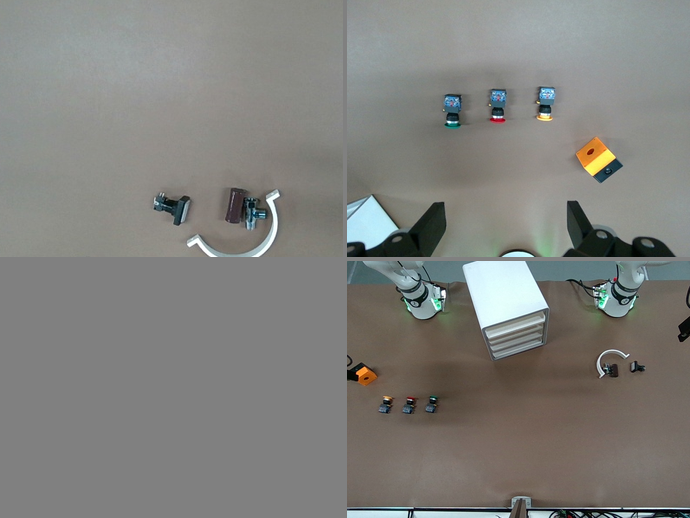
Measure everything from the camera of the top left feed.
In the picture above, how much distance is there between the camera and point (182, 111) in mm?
621

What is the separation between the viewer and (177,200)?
2.094ft

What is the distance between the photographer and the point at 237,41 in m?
0.593

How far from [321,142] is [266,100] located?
0.420ft

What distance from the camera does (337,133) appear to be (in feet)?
1.893

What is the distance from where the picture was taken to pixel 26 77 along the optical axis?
2.179ft

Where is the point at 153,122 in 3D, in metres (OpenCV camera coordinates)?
(-0.031, -0.010, 0.632)

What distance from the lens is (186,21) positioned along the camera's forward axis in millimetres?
604

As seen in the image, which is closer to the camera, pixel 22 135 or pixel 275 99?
pixel 275 99

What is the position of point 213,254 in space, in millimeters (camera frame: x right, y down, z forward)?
(80, 241, 618)

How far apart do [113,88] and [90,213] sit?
0.812 feet

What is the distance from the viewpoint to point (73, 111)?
0.655m

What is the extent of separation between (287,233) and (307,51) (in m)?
0.338

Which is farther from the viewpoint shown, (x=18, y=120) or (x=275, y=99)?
(x=18, y=120)

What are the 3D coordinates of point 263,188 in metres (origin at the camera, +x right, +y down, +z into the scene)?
(0.172, 0.114, 0.609)

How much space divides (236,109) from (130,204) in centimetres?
27.3

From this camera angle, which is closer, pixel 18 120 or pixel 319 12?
pixel 319 12

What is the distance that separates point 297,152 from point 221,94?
0.176 m

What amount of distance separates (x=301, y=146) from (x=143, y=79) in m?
0.314

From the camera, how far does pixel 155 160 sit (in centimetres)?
63.9

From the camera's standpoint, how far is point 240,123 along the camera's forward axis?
60.6 centimetres
